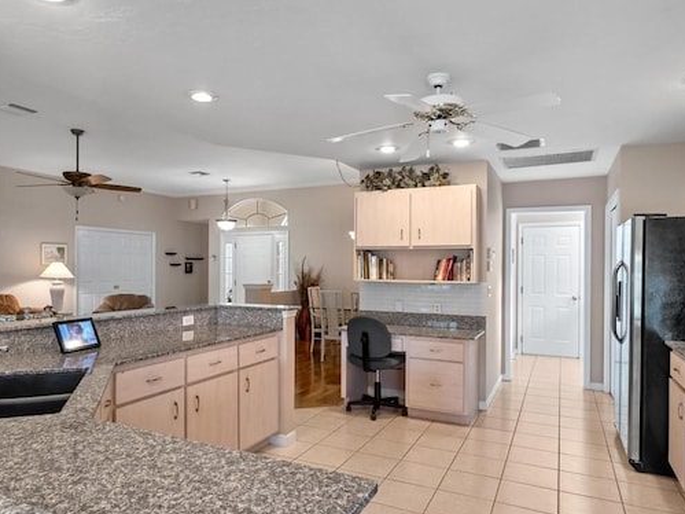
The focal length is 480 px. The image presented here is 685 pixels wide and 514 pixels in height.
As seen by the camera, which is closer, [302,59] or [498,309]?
[302,59]

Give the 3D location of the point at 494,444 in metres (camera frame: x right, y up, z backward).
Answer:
(1.19, -1.47, -3.81)

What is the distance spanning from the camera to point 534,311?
7450 mm

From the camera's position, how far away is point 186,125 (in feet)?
11.6

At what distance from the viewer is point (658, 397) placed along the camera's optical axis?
329 centimetres

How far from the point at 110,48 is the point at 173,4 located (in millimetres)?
568

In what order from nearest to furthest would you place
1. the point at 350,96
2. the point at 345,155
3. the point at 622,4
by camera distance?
the point at 622,4, the point at 350,96, the point at 345,155

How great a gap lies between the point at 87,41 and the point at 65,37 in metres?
0.09

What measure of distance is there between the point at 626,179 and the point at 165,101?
3.80 meters

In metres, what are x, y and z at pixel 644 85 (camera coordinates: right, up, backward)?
(1.73, 0.98, -2.84)

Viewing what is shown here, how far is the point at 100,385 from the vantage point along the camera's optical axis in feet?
6.21

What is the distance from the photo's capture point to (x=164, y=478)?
1.00 m

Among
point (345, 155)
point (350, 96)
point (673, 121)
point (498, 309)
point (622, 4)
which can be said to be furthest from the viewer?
point (498, 309)

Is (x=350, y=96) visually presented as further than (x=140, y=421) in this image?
Yes

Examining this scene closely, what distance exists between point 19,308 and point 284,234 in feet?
13.5

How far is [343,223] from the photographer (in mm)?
7772

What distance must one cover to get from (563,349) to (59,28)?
24.0 ft

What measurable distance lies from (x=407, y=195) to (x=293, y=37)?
2587mm

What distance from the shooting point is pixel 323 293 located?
705 cm

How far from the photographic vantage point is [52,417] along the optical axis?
1.44 metres

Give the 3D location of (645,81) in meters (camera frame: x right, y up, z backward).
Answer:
(1.70, 0.98, -2.77)

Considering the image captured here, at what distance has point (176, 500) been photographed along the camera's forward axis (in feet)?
2.98

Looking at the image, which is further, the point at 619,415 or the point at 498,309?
the point at 498,309
